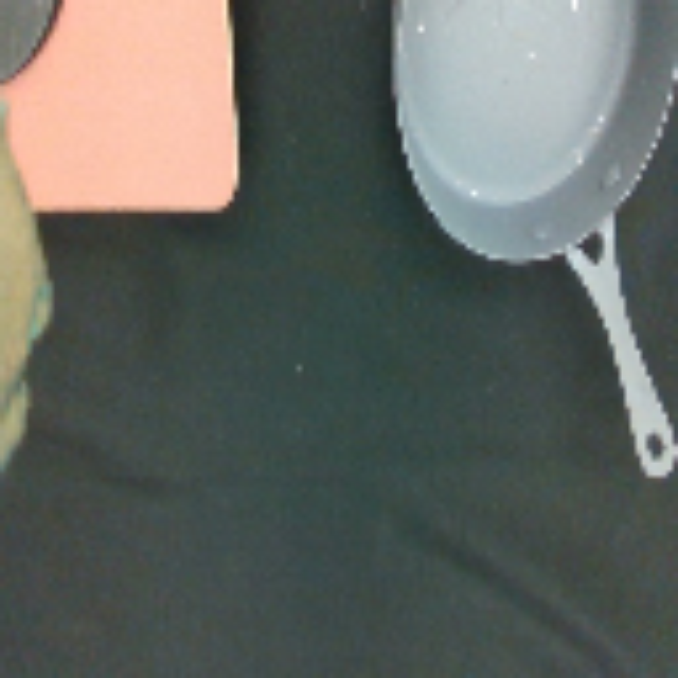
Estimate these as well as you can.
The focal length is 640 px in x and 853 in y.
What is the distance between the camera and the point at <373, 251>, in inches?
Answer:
12.1 in
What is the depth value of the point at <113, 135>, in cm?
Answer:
26.3 cm
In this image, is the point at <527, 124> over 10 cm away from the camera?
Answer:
yes
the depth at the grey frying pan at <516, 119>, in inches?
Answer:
11.4 in
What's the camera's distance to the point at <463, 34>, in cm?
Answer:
27.9 cm
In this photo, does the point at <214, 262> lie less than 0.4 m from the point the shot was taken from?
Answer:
yes
